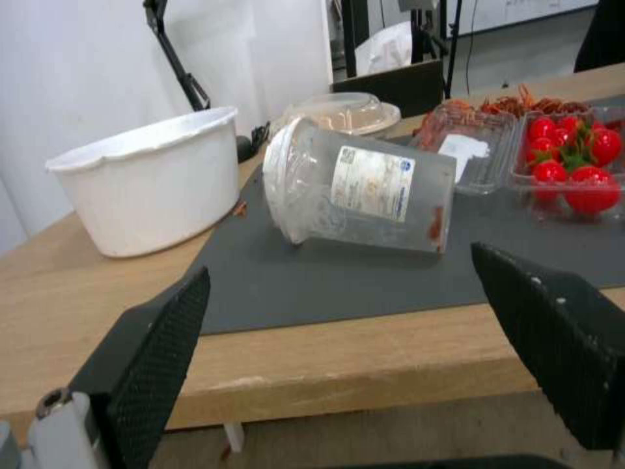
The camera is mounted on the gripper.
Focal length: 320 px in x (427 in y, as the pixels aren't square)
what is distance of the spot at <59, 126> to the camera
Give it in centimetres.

81.9cm or so.

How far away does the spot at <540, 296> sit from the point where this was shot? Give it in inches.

Somewhere near 3.3in.

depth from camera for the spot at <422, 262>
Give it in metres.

0.253m from the camera.

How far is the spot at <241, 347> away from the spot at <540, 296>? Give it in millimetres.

Looks like 178mm.

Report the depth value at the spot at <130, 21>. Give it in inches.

Roughly 28.9in.

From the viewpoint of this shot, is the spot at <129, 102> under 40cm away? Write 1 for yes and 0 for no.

0

